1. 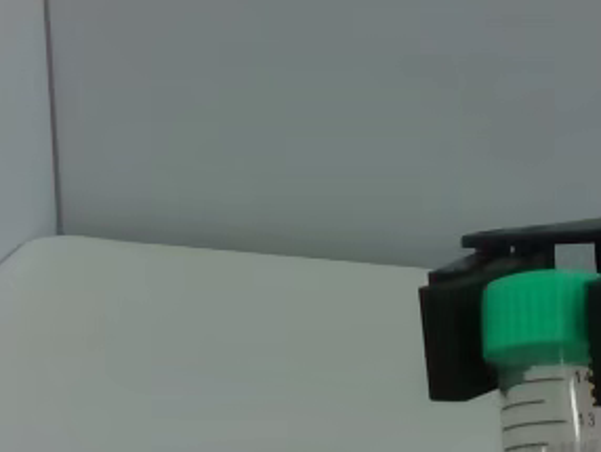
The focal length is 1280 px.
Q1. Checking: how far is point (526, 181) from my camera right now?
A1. about 80.3 cm

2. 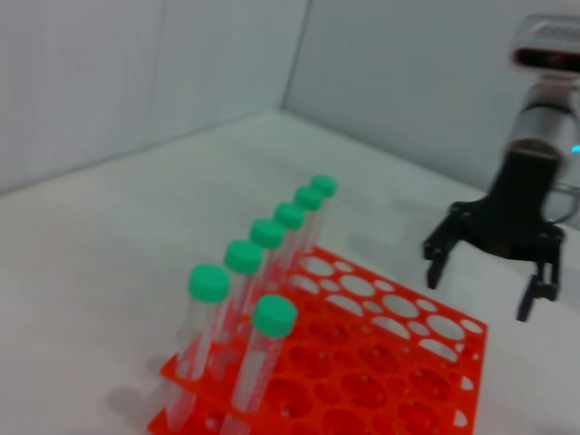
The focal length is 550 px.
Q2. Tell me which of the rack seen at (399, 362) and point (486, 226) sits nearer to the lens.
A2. the rack seen at (399, 362)

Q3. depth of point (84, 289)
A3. about 42.3 cm

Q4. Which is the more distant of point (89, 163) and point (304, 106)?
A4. point (304, 106)

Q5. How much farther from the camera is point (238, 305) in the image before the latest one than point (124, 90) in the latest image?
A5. 14.4 cm

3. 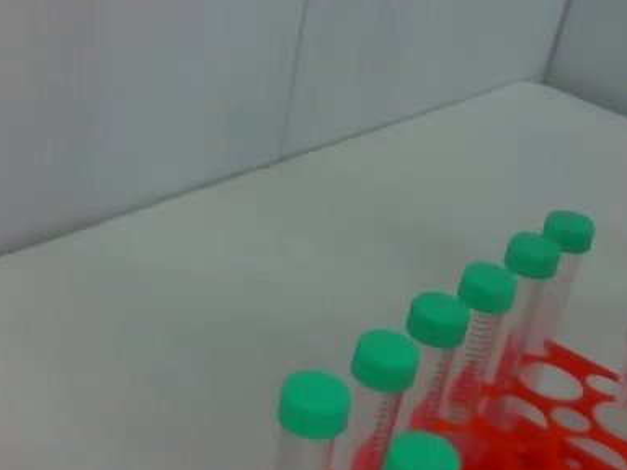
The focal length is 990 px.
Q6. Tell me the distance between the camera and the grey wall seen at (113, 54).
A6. about 55.4 cm

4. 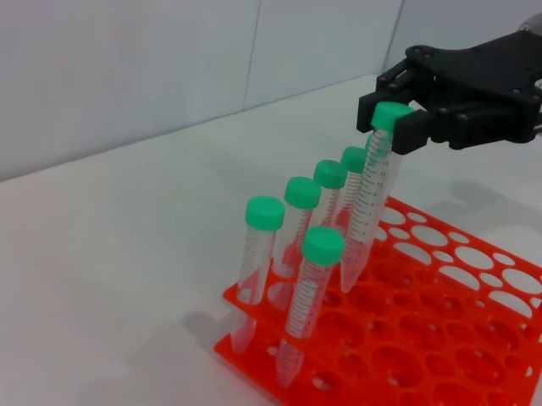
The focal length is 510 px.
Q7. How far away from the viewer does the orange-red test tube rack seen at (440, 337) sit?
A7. about 31.7 cm

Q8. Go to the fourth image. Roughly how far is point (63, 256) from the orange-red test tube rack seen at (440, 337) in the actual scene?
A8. about 27.2 cm

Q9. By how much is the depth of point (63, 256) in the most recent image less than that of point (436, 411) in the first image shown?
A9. 23.7 cm

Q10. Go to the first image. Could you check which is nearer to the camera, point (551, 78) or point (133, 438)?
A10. point (133, 438)

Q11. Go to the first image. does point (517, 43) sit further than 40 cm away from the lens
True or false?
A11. true

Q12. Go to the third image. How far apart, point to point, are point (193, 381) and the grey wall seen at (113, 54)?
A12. about 19.4 cm

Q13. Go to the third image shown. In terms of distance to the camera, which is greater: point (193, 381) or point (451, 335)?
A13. point (193, 381)

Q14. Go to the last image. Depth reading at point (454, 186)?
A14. about 61.6 cm

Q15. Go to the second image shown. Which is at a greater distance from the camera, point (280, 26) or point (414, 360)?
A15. point (280, 26)

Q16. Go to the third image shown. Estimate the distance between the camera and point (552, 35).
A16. about 97.8 cm

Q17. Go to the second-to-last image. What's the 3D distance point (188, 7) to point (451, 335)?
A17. about 31.7 cm

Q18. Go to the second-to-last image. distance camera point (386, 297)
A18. about 57.6 cm

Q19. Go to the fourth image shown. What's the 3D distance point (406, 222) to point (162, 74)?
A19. about 30.5 cm

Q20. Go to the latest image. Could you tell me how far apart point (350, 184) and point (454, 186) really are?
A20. about 30.2 cm

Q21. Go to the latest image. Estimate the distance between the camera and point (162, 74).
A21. about 55.6 cm

